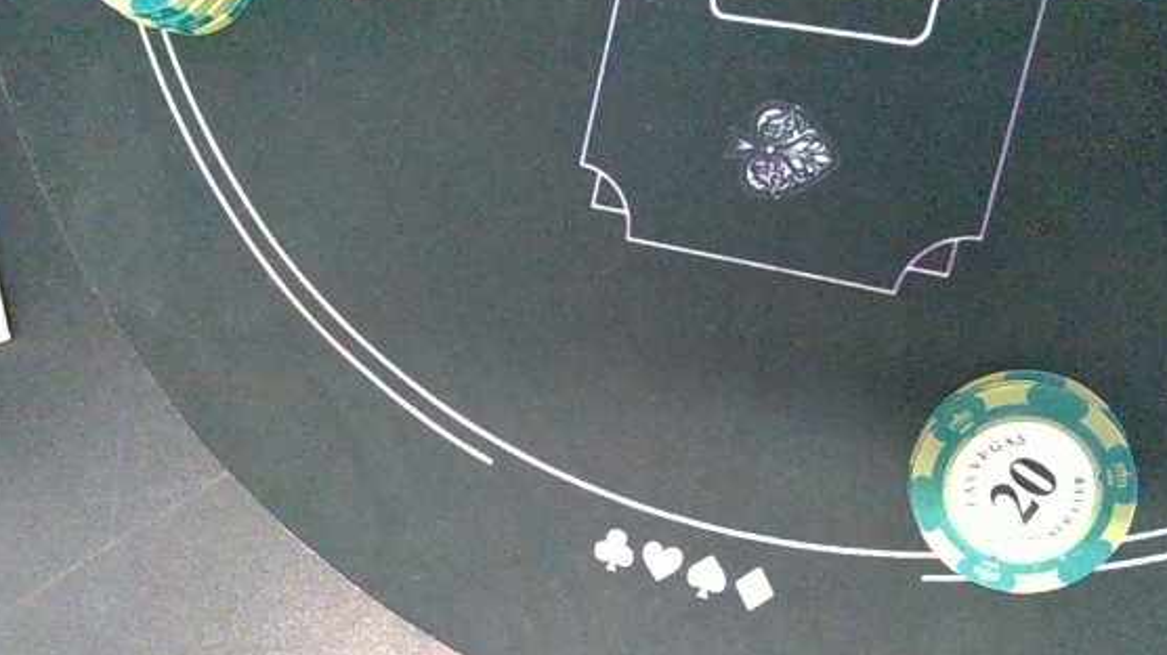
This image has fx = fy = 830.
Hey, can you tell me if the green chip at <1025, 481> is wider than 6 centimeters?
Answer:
Nope.
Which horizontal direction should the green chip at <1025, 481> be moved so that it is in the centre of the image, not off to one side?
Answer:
Left.
